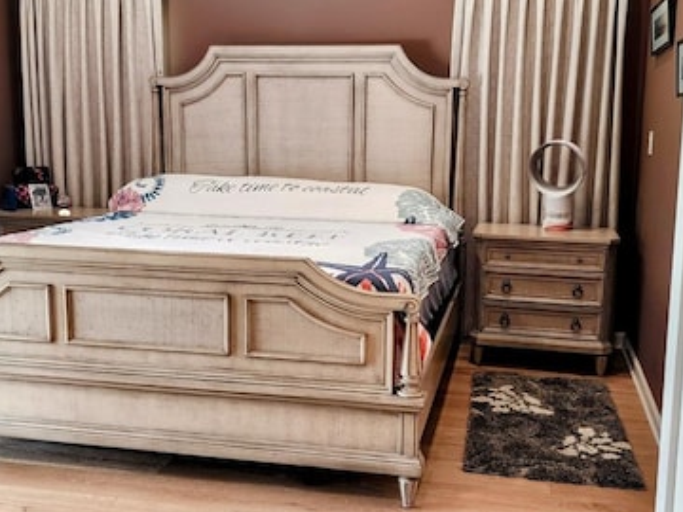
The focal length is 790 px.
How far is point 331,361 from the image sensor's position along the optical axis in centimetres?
244

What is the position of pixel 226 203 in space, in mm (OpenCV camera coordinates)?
(-570, -259, 3911)

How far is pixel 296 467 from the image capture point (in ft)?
8.95

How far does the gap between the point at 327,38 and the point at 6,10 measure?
191 cm

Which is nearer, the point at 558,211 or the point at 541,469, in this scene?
the point at 541,469

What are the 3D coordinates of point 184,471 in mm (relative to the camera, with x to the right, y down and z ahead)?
(-534, 735, 2699)

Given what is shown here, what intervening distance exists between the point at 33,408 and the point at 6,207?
210cm

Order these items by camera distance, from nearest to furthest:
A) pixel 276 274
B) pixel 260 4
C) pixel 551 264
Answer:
1. pixel 276 274
2. pixel 551 264
3. pixel 260 4

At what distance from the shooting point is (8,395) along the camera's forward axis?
8.89 feet

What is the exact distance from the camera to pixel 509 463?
2743 millimetres

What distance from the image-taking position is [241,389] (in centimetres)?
249

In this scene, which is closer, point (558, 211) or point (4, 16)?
point (558, 211)

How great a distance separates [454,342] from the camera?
411cm

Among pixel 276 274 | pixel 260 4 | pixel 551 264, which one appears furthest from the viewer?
pixel 260 4

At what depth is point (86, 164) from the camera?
15.2 feet

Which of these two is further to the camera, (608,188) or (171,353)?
(608,188)

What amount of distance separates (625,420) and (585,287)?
72cm

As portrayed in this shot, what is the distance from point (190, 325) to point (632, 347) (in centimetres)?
237

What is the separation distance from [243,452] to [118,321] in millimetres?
593

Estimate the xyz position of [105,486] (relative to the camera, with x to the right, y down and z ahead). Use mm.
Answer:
(-771, 752, 2583)

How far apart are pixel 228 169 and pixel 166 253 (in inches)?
78.5

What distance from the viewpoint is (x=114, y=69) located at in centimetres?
451

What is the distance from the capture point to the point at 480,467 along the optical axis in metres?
2.72
